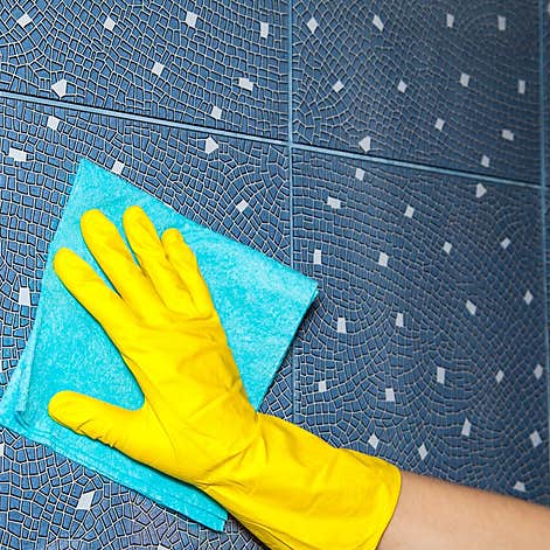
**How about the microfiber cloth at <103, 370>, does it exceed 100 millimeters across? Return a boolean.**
True

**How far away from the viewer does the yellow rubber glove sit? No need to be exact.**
About 972 millimeters

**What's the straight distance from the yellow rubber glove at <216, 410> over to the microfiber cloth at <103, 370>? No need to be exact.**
About 91 millimeters

